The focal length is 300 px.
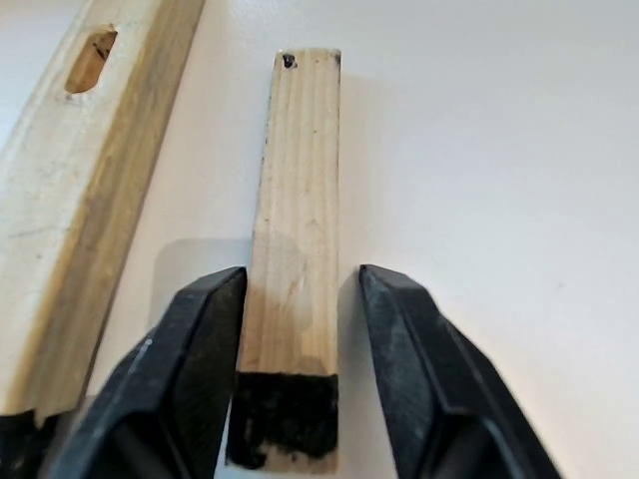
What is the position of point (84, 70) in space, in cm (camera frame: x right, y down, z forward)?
(-8.5, -6.9, 11.1)

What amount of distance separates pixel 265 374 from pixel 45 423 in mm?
60

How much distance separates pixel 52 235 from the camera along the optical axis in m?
0.083

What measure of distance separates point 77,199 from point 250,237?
0.052 metres

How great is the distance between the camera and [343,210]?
0.377ft

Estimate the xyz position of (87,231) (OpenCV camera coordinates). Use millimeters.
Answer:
(-66, -8, 88)

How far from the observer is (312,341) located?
0.272ft

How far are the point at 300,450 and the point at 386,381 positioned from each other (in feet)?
0.089

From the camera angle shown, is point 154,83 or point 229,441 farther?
point 154,83

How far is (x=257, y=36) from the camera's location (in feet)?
0.474

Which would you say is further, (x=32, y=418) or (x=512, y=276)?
(x=512, y=276)

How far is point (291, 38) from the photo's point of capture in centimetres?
14.3

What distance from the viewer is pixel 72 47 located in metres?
0.113

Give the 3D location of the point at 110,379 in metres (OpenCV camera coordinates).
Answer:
(-0.039, 0.024, 0.058)

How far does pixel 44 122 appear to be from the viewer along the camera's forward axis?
0.100 meters

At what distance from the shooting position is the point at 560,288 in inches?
4.00

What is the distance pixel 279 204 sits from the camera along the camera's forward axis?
0.333 feet

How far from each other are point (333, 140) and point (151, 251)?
7.6 cm

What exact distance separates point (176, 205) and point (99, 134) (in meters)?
0.031

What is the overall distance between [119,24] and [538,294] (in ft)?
0.597
